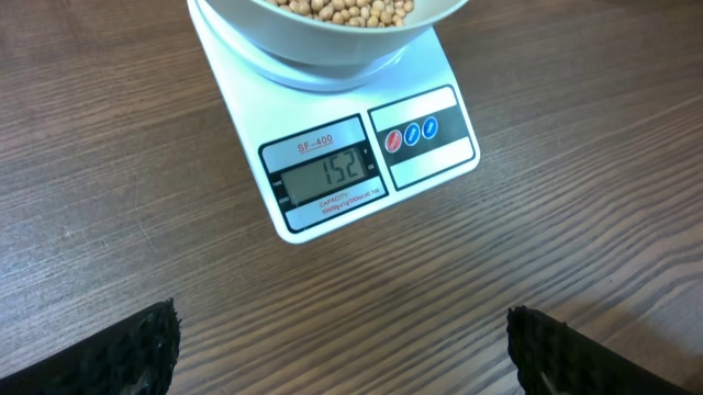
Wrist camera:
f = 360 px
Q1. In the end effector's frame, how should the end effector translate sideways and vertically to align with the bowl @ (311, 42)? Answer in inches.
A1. You'd move 0.7 in left and 2.6 in up.

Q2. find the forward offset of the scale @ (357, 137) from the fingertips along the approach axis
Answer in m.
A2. Still 0.147 m.

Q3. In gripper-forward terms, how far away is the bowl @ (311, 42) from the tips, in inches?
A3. 3.8 in ahead.

